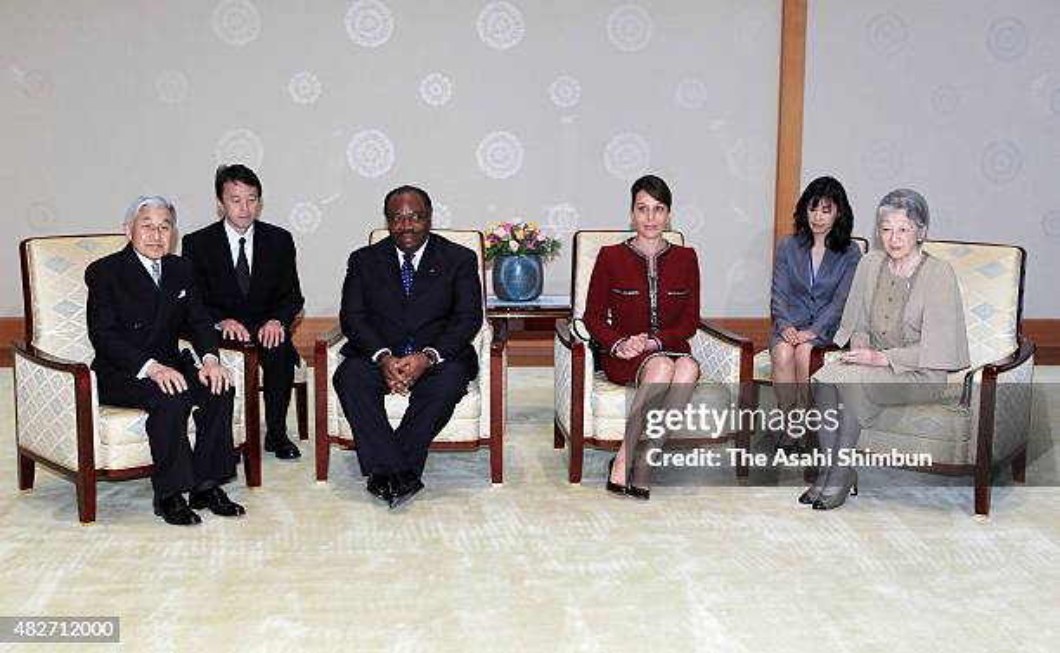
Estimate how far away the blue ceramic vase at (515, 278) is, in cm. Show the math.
Endpoints: (492, 278), (544, 278)
Real span ≈ 26.5 cm
Span in pixels = 544 − 492 = 52 px
Focal length ≈ 1140 px
Depth = focal length × real span ÷ span in pixels = 1140 × 26.5 ÷ 52 = 581.0 cm
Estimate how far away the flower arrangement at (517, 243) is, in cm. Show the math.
Endpoints: (484, 241), (561, 243)
Real span ≈ 40.4 cm
Span in pixels = √((561 − 484)² + (243 − 241)²) = 77 px
Depth = focal length × real span ÷ span in pixels = 1140 × 40.4 ÷ 77 = 598.1 cm
